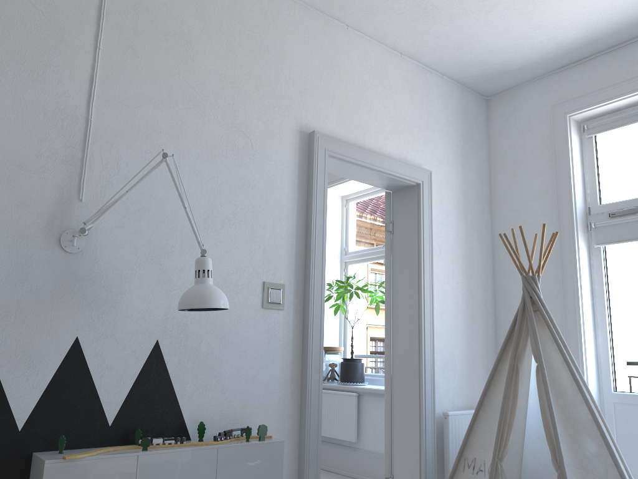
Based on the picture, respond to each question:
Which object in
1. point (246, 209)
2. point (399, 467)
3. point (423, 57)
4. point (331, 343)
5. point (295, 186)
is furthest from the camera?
point (331, 343)

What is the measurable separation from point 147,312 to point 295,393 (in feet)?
2.79

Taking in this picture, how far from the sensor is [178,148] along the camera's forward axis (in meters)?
2.49

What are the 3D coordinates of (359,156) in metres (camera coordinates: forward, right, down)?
(3.14, 0.23, -0.50)

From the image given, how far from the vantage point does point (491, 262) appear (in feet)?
12.8

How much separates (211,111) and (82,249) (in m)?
0.90

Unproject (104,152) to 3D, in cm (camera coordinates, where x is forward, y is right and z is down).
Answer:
(228, -88, -38)

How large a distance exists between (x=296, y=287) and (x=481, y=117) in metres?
2.16

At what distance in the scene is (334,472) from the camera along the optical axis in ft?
15.8

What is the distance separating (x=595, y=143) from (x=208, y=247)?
2.62m

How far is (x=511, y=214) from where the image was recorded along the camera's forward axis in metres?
3.84

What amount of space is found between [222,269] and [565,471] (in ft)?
5.72

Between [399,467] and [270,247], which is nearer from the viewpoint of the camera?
[270,247]

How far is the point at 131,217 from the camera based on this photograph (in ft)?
7.57

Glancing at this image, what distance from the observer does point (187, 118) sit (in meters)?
2.54

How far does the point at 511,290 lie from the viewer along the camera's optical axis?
3758mm

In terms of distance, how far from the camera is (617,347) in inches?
130

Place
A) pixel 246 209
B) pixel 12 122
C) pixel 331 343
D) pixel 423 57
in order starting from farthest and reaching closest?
pixel 331 343 → pixel 423 57 → pixel 246 209 → pixel 12 122

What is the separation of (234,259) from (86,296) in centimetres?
68

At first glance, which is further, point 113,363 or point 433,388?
point 433,388

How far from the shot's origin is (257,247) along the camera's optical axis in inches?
105

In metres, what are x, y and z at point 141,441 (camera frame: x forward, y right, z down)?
(2.06, -0.66, 0.74)

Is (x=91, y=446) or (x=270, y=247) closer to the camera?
(x=91, y=446)
